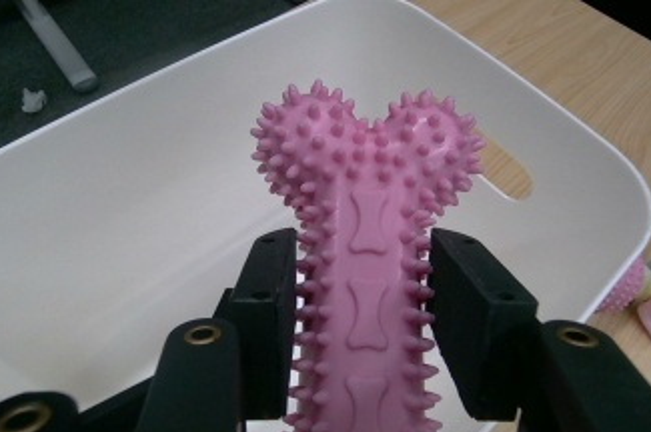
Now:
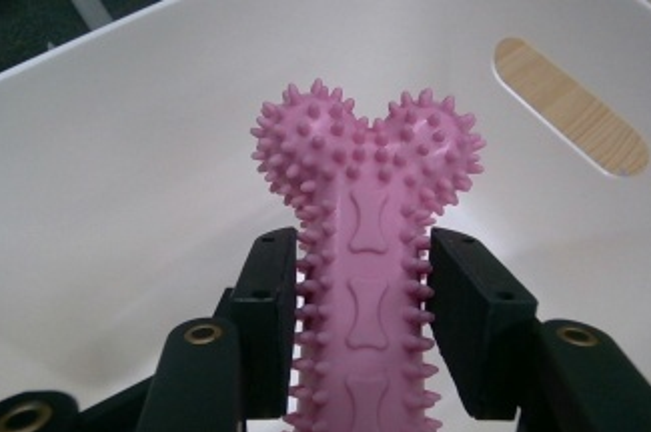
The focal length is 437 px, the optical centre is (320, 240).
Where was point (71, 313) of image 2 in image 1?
[61, 338]
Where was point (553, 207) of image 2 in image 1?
[474, 227]
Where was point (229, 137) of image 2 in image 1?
[197, 180]
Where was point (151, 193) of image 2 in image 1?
[131, 229]
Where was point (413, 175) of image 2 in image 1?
moved
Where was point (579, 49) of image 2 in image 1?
[473, 103]
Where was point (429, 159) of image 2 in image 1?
moved
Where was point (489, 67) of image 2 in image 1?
hidden
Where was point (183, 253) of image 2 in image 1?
[160, 281]
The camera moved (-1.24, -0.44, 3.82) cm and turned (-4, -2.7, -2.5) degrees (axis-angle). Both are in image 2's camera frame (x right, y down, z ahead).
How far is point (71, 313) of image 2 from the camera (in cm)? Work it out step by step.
In image 1: (61, 338)
Lens distortion: small
With the camera's turn undone = (61, 338) rotated by (4, 2.7, 2.5) degrees = (88, 294)
Disparity in y = 294 - 313 = -19 px
Pixels from centre = 294 - 240 = 54 px
Depth = (focal length × move down - pixels from centre × move ahead) / disparity = (437 × (-0.44) - 54 × 3.82) / (-19) = (-192.28 - 206.28) / (-19) = -398.56 / (-19) = 21.0 cm
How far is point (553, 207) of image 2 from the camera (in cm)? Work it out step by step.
In image 1: (474, 227)
Lens distortion: small
With the camera's turn undone = (474, 227) rotated by (4, 2.7, 2.5) degrees = (499, 203)
Disparity in x = 499 - 553 = -54 px
Pixels from centre = 499 - 320 = 179 px
Depth = (focal length × move right - pixels from centre × move ahead) / disparity = (437 × (-1.24) - 179 × 3.82) / (-54) = (-541.88 - 683.78) / (-54) = -1225.66 / (-54) = 22.7 cm
